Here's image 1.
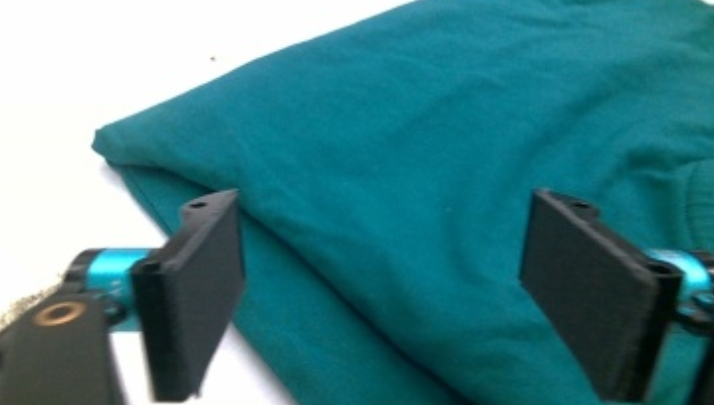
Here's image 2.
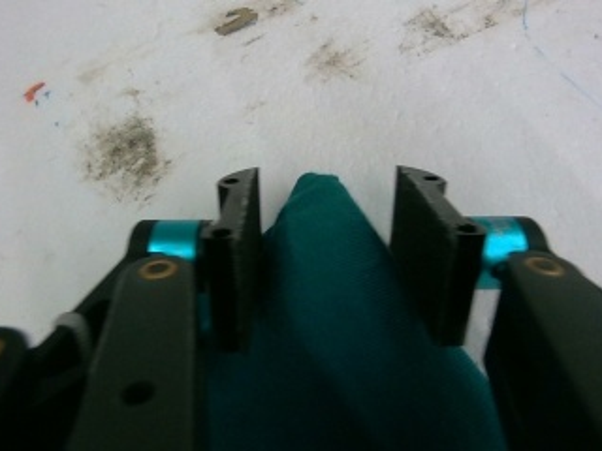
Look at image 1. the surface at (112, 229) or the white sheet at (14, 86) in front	surface at (112, 229)
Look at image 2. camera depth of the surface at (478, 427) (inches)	3.2
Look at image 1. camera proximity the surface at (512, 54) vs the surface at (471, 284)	surface at (471, 284)
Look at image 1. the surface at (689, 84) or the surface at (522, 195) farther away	surface at (689, 84)
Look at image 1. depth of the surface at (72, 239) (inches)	6.2
